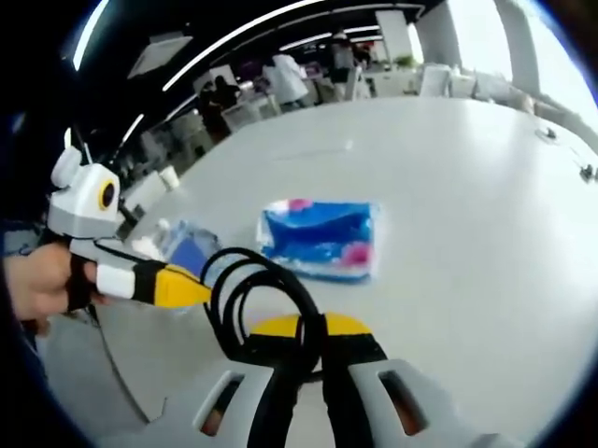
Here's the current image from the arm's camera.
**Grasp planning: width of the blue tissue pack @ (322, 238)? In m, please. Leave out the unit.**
0.132

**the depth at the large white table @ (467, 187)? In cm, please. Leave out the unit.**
21.4

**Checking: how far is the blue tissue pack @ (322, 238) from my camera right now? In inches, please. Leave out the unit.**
8.4

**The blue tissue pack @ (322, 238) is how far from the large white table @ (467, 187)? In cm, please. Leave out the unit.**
22.7

